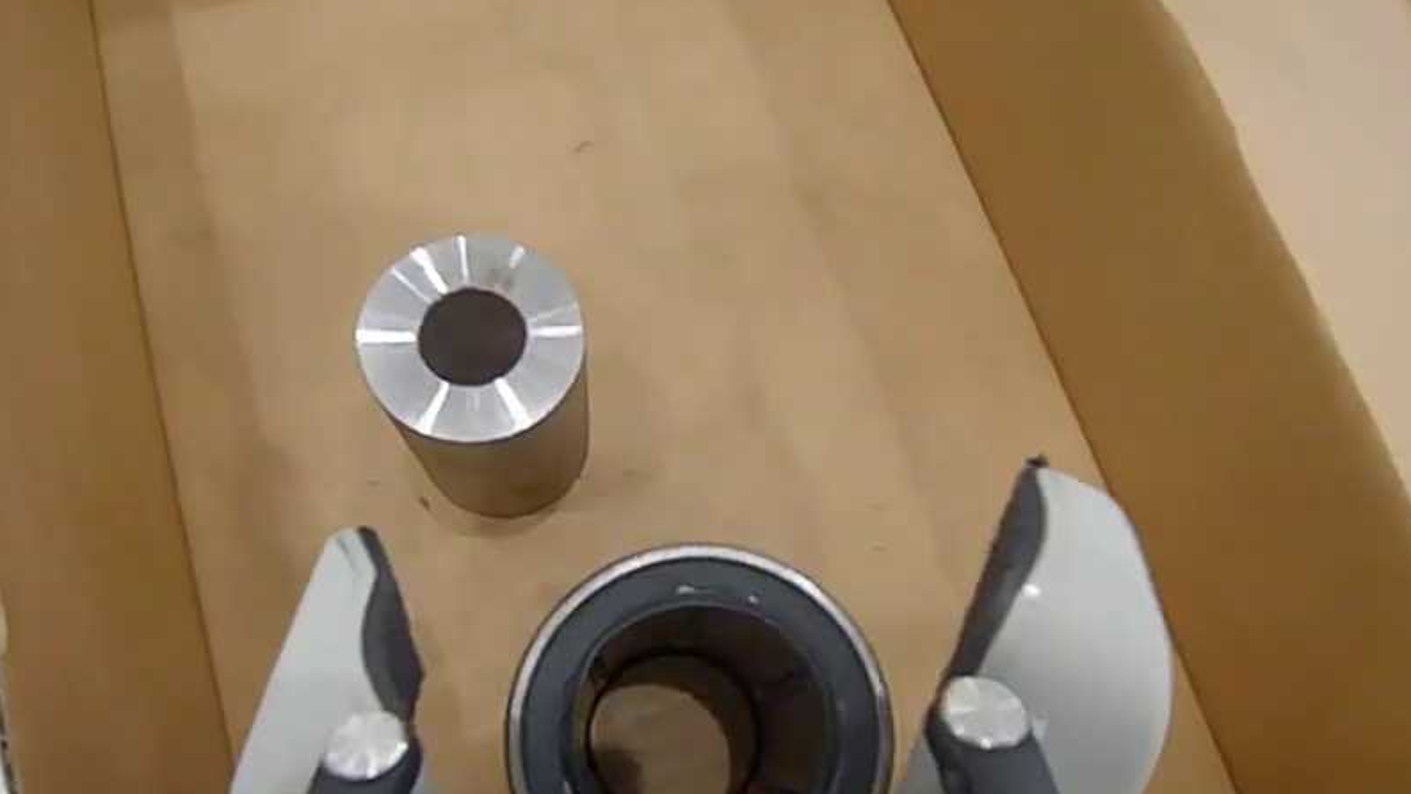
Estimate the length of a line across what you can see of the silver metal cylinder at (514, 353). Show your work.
Physical size ≈ 3.5 cm
Endpoints: (401, 432), (578, 310)
Size in pixels = √((578 - 401)² + (432 - 310)²) = 215 px
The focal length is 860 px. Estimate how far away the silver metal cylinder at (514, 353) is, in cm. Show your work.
Depth = focal length × physical size / size in pixels = 860 × 3.5 / 215 = 14.0 cm
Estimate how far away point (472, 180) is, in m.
0.20
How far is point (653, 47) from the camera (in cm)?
21.5
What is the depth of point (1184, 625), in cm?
18.4
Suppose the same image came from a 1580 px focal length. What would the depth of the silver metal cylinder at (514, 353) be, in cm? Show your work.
Depth = focal length × physical size / size in pixels = 1580 × 3.5 / 215 = 25.7 cm
